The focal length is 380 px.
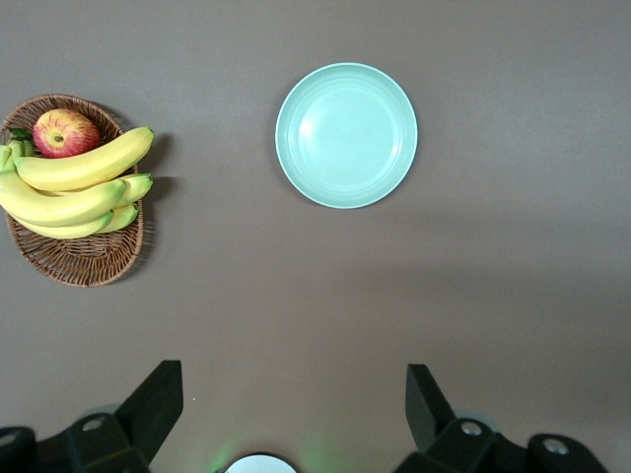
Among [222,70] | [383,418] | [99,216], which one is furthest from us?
[383,418]

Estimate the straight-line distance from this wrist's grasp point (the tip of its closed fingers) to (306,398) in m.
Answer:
0.536

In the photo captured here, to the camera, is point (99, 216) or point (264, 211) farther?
point (264, 211)

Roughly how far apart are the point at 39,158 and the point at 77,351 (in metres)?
0.335

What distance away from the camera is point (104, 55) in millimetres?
539

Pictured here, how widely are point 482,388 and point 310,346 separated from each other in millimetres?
303

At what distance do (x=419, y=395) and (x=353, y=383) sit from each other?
1.820 feet

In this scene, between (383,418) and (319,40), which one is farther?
(383,418)

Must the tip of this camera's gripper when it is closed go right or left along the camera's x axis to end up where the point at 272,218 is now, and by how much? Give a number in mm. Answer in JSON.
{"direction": "left", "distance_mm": 60}

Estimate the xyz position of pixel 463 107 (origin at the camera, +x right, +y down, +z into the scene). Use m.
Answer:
(0.209, -0.191, 0.547)

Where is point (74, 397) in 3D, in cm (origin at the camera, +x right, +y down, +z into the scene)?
(-43.0, 27.6, 66.6)

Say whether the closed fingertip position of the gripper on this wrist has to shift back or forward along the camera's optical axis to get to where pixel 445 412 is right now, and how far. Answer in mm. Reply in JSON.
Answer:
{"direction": "back", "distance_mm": 49}

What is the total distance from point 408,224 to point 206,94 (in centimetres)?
35.5

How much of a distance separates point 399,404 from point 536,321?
0.266 meters

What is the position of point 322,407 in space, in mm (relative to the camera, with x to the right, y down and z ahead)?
(7, 289, 660)

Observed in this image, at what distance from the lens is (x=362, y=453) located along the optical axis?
0.680 m

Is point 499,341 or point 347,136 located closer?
point 347,136

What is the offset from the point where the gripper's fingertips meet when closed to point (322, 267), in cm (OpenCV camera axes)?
(1.7, -2.0, 43.9)

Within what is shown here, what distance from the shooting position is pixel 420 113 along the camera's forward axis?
0.549 m

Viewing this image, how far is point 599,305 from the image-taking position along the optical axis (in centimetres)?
61.0

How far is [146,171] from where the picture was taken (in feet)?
1.887

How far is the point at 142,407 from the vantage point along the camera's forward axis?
11.8 cm

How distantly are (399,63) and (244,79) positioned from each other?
0.222 m

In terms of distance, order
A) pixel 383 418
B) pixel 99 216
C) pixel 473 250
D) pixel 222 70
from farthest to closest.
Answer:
1. pixel 383 418
2. pixel 473 250
3. pixel 222 70
4. pixel 99 216

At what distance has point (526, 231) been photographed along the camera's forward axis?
58.5 cm

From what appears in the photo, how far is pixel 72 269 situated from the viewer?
1.928ft

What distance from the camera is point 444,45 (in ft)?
1.735
